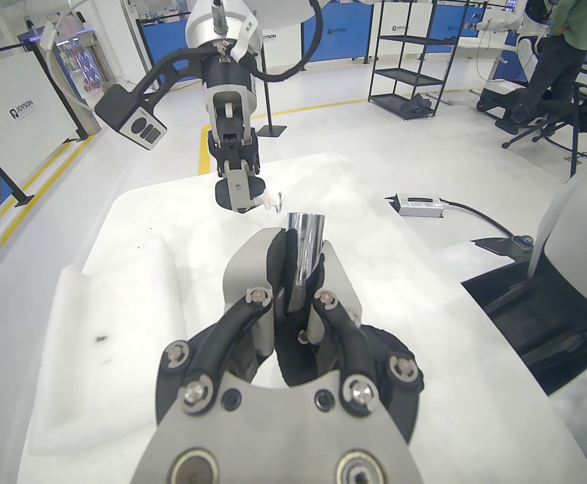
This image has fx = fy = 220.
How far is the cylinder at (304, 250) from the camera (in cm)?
10.6
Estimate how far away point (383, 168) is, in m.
1.72
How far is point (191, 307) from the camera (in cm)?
32.3
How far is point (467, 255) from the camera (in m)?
0.68
